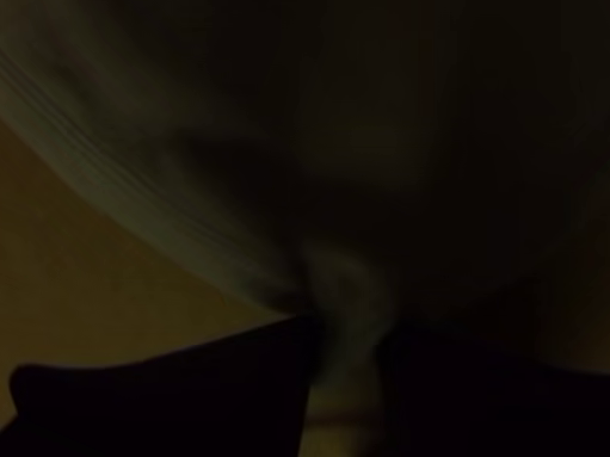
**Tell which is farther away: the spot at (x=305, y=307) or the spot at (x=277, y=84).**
Probably the spot at (x=305, y=307).

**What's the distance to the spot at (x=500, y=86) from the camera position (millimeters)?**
The camera is 73 millimeters from the spot at (x=500, y=86).

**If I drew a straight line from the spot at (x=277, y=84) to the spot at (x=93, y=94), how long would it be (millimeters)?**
Roughly 44 millimeters in a straight line.

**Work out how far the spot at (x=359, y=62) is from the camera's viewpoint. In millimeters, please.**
Close to 75 millimeters.

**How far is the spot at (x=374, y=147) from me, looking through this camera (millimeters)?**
83 millimeters from the camera.

